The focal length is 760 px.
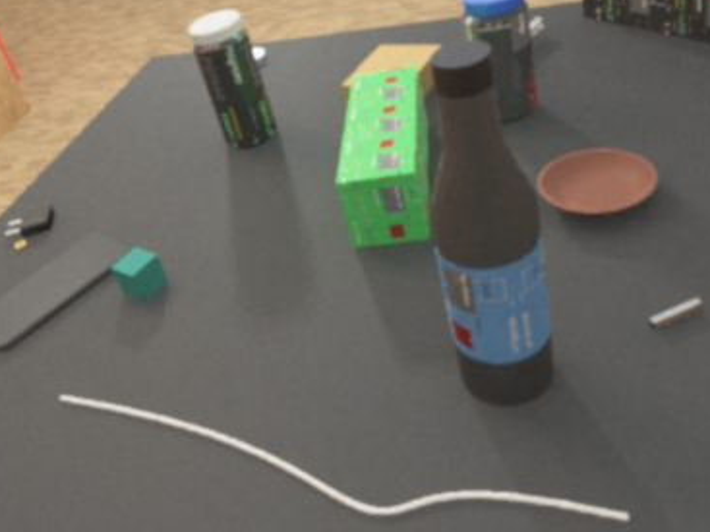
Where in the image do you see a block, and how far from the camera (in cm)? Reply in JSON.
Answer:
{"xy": [140, 273], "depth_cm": 65.2}

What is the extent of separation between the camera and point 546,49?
86.9cm

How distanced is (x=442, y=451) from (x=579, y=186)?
0.927 feet

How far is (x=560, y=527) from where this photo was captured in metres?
0.432

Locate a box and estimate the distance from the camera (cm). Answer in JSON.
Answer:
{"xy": [385, 159], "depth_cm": 63.0}

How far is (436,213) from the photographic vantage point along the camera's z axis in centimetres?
42.9

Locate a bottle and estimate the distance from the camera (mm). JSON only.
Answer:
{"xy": [488, 238], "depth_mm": 415}

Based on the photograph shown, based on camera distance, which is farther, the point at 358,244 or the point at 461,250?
the point at 358,244

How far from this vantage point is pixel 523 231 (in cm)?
41.9

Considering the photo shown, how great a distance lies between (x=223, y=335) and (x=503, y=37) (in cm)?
37.1

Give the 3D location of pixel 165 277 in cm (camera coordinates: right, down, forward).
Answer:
(-17.1, 1.0, 67.7)

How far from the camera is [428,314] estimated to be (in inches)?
22.80

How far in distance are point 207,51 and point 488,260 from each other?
18.19 inches

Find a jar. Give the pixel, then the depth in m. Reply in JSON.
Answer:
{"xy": [233, 80], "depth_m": 0.785}

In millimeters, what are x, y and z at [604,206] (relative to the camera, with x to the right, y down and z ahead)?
(198, -49, 627)

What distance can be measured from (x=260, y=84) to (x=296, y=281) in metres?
0.275

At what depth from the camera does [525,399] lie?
49.6 centimetres

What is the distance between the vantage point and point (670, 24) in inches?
32.34

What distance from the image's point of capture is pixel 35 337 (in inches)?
25.90
